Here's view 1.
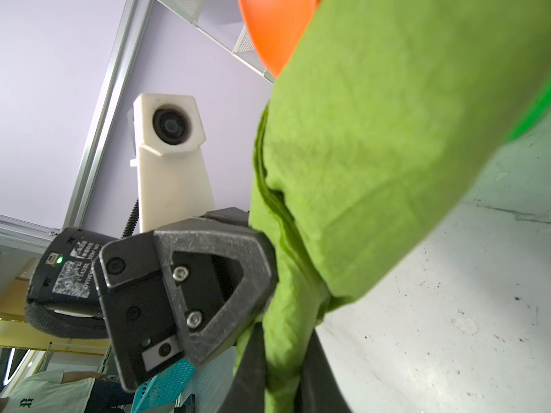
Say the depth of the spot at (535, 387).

6.1 inches

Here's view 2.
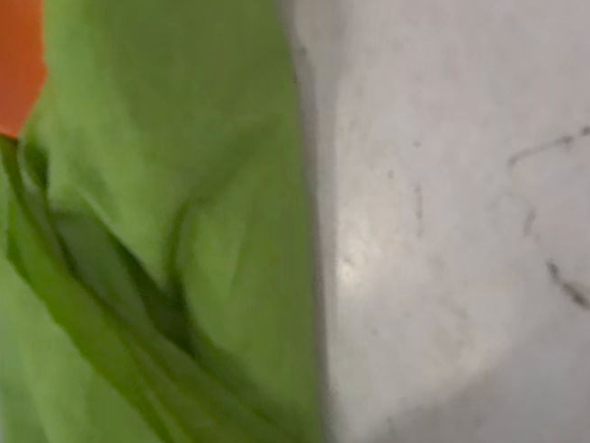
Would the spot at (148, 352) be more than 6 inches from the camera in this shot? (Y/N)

N

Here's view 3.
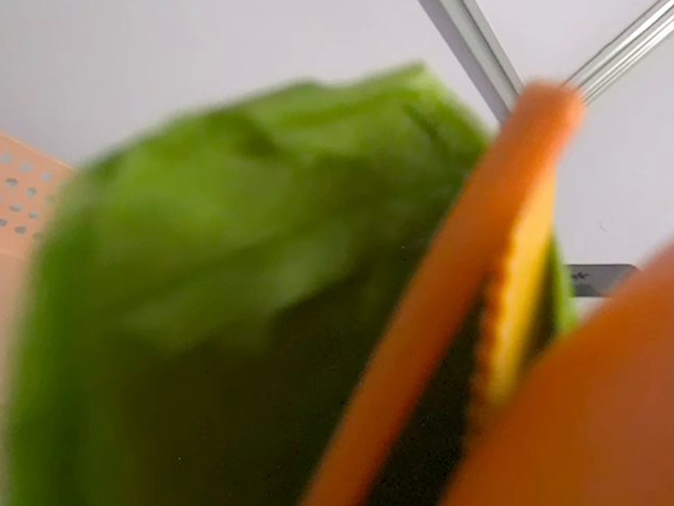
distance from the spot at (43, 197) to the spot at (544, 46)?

21.5 inches

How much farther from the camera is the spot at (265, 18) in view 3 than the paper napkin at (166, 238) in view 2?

23.2 inches

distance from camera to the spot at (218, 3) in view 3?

25.4 inches

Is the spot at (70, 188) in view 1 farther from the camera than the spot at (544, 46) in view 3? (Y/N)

N

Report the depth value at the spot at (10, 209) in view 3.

21.9 inches

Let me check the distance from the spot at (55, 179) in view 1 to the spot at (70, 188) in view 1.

1.1 inches

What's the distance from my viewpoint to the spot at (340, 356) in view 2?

3.6 inches

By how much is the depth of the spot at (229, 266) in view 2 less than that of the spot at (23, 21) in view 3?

20.4 inches

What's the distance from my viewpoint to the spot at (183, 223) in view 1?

4.7 inches

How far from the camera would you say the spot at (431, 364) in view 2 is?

3.3 inches

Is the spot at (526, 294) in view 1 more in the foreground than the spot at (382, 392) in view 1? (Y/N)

Y

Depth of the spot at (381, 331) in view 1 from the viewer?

10.1 inches

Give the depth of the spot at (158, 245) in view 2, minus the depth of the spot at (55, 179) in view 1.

-16.6 inches

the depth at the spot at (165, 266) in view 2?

3.4 inches

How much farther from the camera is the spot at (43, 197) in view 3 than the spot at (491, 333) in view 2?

19.1 inches

